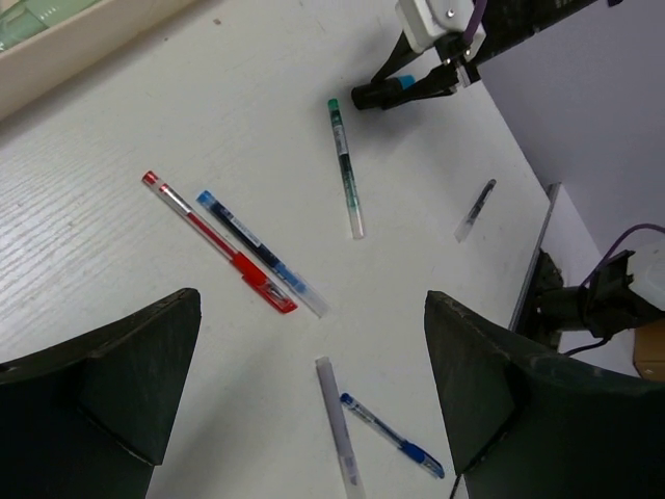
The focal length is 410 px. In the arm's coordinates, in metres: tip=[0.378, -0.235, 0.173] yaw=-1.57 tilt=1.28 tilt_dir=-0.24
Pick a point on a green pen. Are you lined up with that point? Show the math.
Green pen: at (334, 106)
Going straight down, the gripper lands at: (167, 335)
Error right in the image ≈ 0.130 m
Error up in the image ≈ 0.233 m
Image right, in the arm's axes = (cos(yaw), sin(yaw)) = (cos(-1.57), sin(-1.57)) = (0.001, -1.000)
Image up, in the arm's axes = (-sin(yaw), cos(yaw)) = (1.000, 0.001)
Move = error right × image right + error up × image up = 0.130 × (0.001, -1.000) + 0.233 × (1.000, 0.001) = (0.233, -0.130) m
New position = tip + move = (0.378, -0.235) + (0.233, -0.130) = (0.611, -0.365) m
Distance to move = √(0.233² + (-0.130)²) = 0.267 m
Lined up (within 0.02 m)? 0.267 ≥ 0.02, so no
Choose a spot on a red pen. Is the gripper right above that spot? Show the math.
Red pen: at (255, 278)
Going straight down, the gripper lands at: (167, 335)
Error right in the image ≈ 0.058 m
Error up in the image ≈ 0.047 m
Image right, in the arm's axes = (cos(yaw), sin(yaw)) = (cos(-1.57), sin(-1.57)) = (0.001, -1.000)
Image up, in the arm's axes = (-sin(yaw), cos(yaw)) = (1.000, 0.001)
Move = error right × image right + error up × image up = 0.058 × (0.001, -1.000) + 0.047 × (1.000, 0.001) = (0.047, -0.058) m
New position = tip + move = (0.378, -0.235) + (0.047, -0.058) = (0.425, -0.293) m
Distance to move = √(0.047² + (-0.058)²) = 0.075 m
Lined up (within 0.02 m)? 0.075 ≥ 0.02, so no
